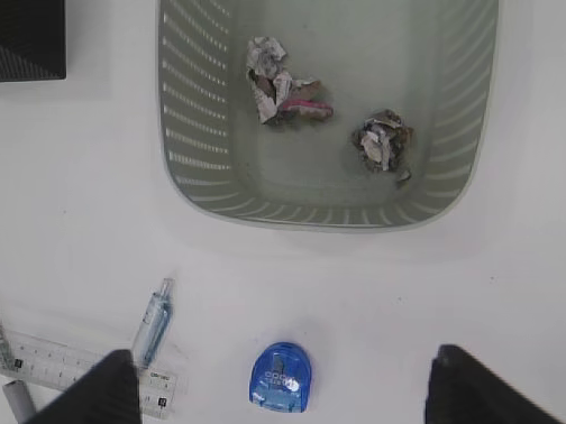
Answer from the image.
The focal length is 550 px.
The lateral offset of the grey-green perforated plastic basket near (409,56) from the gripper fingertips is 8.3 cm to the right.
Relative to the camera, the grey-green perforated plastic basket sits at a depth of 33.5 cm.
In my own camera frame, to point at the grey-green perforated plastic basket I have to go up.
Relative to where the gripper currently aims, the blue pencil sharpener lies 0.4 cm to the right and 13.4 cm down.
